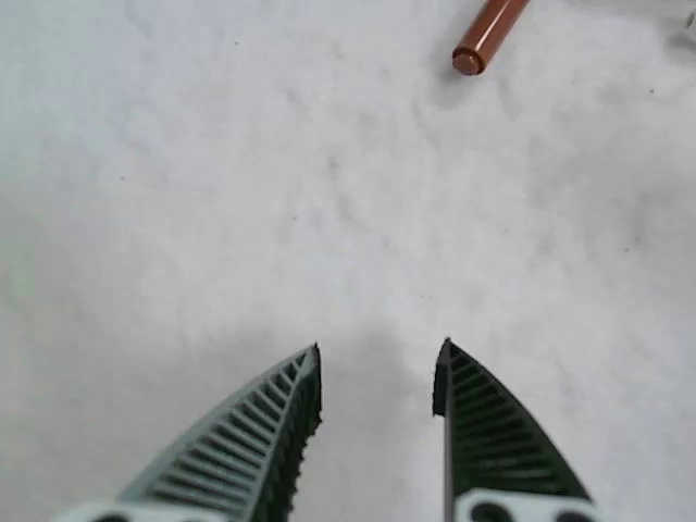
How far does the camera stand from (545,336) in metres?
0.14

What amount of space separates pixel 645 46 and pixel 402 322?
4.81 inches

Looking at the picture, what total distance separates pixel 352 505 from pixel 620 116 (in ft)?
0.47

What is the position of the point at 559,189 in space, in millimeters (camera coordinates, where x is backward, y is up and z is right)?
(-153, 22, 65)

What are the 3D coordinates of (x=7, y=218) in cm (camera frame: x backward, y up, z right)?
(-16.1, 1.4, -11.2)

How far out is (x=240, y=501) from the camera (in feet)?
0.26

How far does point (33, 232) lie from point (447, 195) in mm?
133

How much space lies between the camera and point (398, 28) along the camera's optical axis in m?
0.17

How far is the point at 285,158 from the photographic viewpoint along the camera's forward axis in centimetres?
16.0

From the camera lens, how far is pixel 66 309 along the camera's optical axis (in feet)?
0.50

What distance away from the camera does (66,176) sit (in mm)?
163

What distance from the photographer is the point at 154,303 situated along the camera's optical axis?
15.1 centimetres

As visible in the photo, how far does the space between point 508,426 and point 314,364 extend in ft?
0.15

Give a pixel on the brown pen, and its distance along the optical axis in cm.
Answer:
(487, 32), 15.2 cm

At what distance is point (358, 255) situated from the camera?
152 mm
